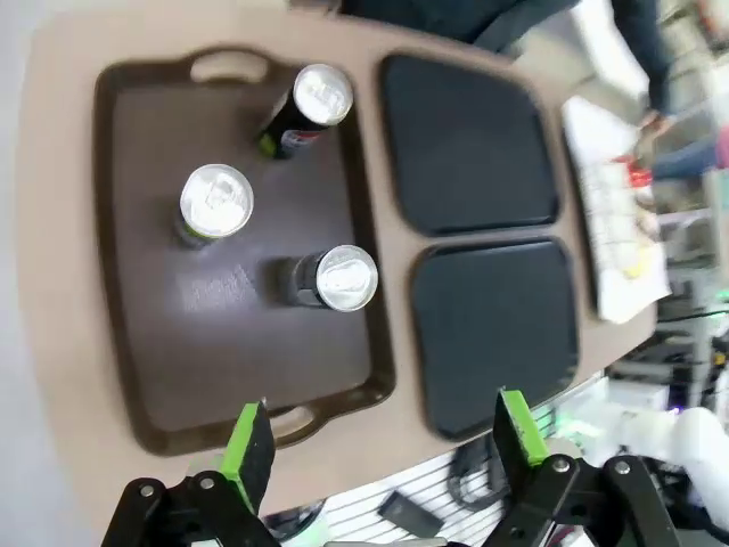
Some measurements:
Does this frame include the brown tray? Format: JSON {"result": true}
